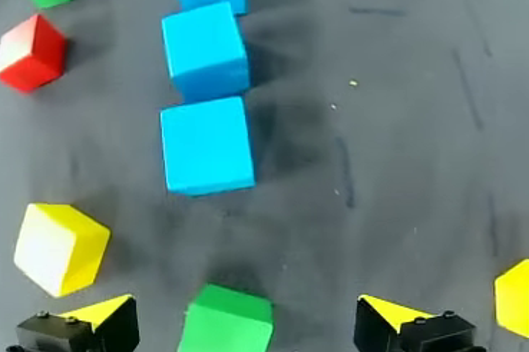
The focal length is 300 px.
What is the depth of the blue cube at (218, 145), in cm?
10.5
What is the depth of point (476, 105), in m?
0.129
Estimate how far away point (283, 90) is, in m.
0.132
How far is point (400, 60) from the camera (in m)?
0.132
